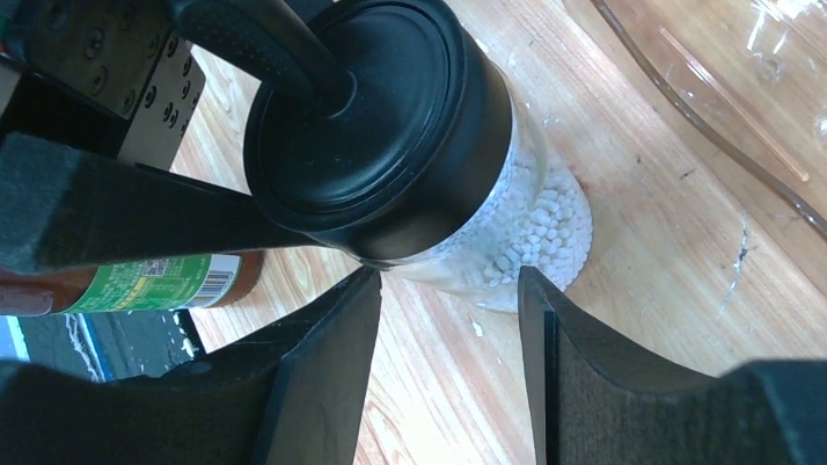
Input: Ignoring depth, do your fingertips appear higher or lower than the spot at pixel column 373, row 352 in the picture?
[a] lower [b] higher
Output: b
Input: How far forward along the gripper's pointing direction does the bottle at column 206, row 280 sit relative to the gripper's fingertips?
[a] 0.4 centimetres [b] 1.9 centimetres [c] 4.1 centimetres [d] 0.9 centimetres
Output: c
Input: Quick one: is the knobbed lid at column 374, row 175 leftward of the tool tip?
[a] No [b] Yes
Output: b
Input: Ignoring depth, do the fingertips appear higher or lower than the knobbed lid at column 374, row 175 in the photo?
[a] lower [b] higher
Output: a
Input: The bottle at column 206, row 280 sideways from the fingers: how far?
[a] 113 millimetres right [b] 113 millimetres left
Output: b
